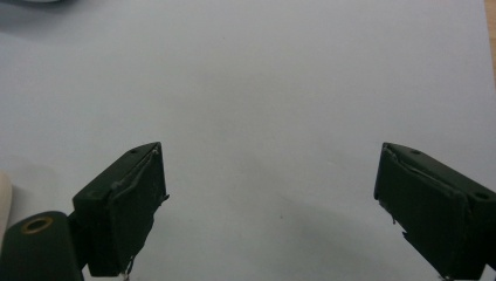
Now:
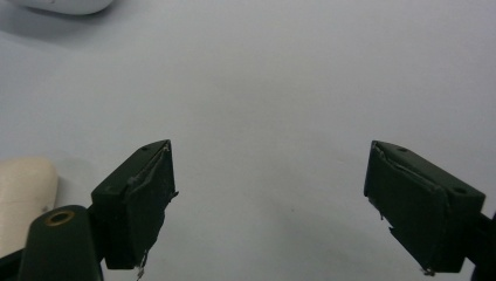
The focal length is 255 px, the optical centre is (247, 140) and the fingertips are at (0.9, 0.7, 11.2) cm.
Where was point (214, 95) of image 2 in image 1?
[196, 93]
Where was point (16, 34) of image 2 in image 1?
out of view
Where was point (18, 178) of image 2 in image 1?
out of view
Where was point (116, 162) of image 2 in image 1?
[84, 168]
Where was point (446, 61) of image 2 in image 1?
[438, 59]
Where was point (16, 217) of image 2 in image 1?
out of view
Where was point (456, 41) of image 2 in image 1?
[447, 39]
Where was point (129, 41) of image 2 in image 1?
[99, 33]
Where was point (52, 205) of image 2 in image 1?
[6, 218]
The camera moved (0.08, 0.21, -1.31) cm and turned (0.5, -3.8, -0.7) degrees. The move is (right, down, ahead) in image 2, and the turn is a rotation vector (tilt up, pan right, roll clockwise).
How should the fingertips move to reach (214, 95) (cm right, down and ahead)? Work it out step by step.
Match in image 1: (196, 93)
Lens distortion: small
With the camera's turn undone = (196, 93) rotated by (-0.5, 3.8, 0.7) degrees = (214, 95)
Disparity in x = 214 − 214 = 0 px, too small to triangulate
Depth by eye ≈ 19.3 cm
Right of the camera = (x − centre x) × depth ÷ focal length = (214 − 247) × 19.3 ÷ 255 = -2.5 cm
Down from the camera = (y − centre y) × depth ÷ focal length = (95 − 140) × 19.3 ÷ 255 = -3.4 cm
Offset = (right, down, depth) − fingertips = (-2.5, -3.4, 19.3) − (0.9, 0.7, 11.2) = (-3.4, -4.1, 8.1) cm
Would closing now pinch that exact spot? no
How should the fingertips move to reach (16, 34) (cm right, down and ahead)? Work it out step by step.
Match in image 1: out of view, so can't triangulate
Depth by eye ≈ 22.9 cm
Right of the camera ≈ -20.9 cm
Down from the camera ≈ -9.6 cm
Offset = (right, down, depth) − fingertips = (-20.9, -9.6, 22.9) − (0.9, 0.7, 11.2) = (-21.8, -10.3, 11.7) cm
Would closing now pinch that exact spot? no
